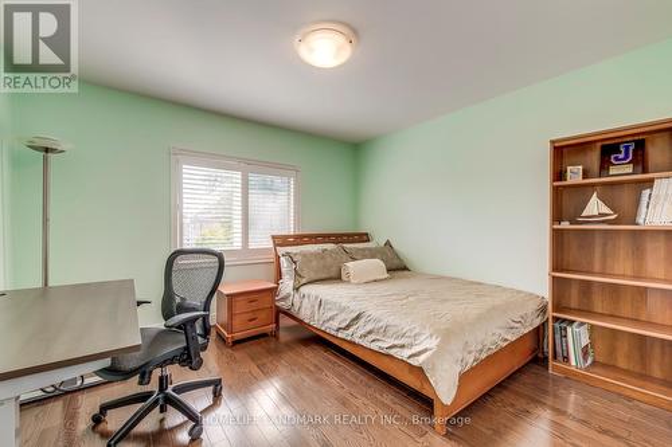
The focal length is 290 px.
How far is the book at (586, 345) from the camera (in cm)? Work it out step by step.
Edges: (581, 322), (586, 367)
Actual size ≈ 35.1 cm
Size in the image = √((586 - 581)² + (367 - 322)²) = 45 px
Depth = focal length × actual size / size in the image = 290 × 35.1 / 45 = 226.2 cm
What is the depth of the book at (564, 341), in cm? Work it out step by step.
Edges: (563, 320), (564, 362)
Actual size ≈ 33.6 cm
Size in the image = √((564 - 563)² + (362 - 320)²) = 42 px
Depth = focal length × actual size / size in the image = 290 × 33.6 / 42 = 232.0 cm
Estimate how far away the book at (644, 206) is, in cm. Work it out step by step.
Edges: (646, 188), (639, 224)
Actual size ≈ 26.1 cm
Size in the image = √((646 - 639)² + (224 - 188)²) = 37 px
Depth = focal length × actual size / size in the image = 290 × 26.1 / 37 = 204.6 cm
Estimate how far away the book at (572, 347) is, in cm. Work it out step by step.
Edges: (570, 323), (572, 366)
Actual size ≈ 33.2 cm
Size in the image = √((572 - 570)² + (366 - 323)²) = 43 px
Depth = focal length × actual size / size in the image = 290 × 33.2 / 43 = 223.9 cm
